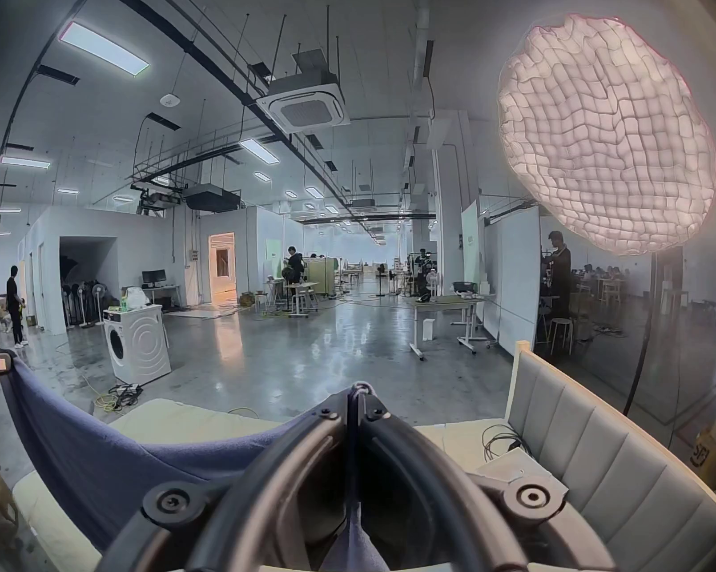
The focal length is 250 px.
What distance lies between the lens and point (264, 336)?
13.077 ft

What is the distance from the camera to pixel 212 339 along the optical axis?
3.686 meters

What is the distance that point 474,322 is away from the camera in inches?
136.40

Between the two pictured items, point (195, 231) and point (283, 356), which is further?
point (195, 231)

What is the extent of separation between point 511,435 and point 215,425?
4.255 feet

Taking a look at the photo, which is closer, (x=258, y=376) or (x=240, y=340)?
(x=258, y=376)

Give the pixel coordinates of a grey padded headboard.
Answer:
(607, 454)

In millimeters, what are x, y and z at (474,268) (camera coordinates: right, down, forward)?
(1715, -270, 3490)

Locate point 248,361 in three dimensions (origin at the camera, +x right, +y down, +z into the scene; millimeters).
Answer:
(-1395, 959, 2941)

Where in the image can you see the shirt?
[118,448]

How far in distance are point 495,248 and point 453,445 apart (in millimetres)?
2707

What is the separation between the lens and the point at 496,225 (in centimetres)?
282.4

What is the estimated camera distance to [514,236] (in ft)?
7.978

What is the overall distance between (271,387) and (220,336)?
7.083 feet

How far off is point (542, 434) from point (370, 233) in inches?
242.43

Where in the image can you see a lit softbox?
(601,136)

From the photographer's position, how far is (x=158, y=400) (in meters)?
1.078

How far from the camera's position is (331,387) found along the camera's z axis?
234.9 centimetres

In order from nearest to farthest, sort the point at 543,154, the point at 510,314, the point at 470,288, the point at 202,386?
the point at 543,154 → the point at 202,386 → the point at 510,314 → the point at 470,288

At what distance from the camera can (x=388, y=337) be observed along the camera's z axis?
3.899 m
